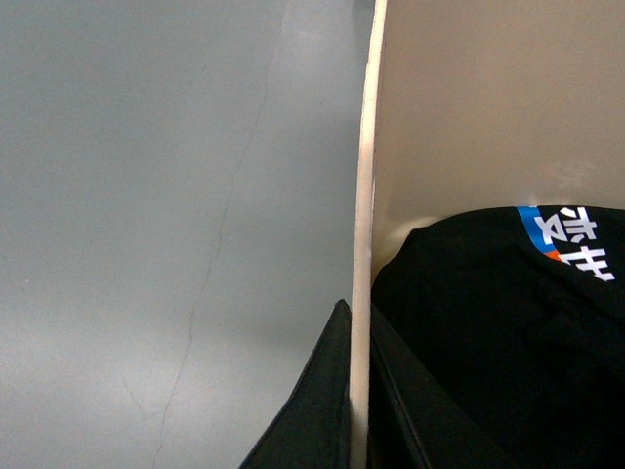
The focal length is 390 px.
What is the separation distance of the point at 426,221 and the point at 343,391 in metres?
0.233

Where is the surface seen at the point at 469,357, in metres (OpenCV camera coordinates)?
(0.099, 0.074, 0.245)

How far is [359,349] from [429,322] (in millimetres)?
189

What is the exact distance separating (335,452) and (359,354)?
0.069ft

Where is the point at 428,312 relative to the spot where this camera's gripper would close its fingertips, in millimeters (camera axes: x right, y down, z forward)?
(65, 28, 151)

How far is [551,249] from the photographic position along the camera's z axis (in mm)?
268

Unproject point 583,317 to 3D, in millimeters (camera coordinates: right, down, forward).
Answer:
(177, 50, 251)

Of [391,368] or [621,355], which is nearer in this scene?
[391,368]

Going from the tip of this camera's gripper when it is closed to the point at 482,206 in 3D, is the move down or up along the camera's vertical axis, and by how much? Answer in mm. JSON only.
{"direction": "up", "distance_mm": 43}

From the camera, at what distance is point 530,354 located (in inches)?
9.66

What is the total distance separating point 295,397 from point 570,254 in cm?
27.0

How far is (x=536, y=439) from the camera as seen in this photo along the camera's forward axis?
226mm

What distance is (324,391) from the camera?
0.223 feet

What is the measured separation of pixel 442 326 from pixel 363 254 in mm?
189

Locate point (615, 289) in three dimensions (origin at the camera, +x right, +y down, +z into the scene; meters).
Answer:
(0.198, 0.032, 0.251)

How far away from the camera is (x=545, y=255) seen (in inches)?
10.25

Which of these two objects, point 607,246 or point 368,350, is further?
point 607,246

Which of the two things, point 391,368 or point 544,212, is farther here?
point 544,212

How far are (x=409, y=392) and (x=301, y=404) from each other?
19 millimetres

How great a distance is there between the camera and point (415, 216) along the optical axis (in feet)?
0.925

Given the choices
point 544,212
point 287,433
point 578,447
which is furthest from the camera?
point 544,212

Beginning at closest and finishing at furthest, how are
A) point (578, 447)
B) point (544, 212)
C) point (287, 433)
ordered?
point (287, 433)
point (578, 447)
point (544, 212)

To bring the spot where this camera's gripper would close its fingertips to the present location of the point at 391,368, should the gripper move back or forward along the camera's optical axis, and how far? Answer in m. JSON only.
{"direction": "back", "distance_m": 0.029}

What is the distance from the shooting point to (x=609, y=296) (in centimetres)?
24.9

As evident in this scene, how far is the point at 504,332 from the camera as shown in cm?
25.0

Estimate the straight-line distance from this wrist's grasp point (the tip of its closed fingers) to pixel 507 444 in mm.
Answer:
190

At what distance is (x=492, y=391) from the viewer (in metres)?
0.237
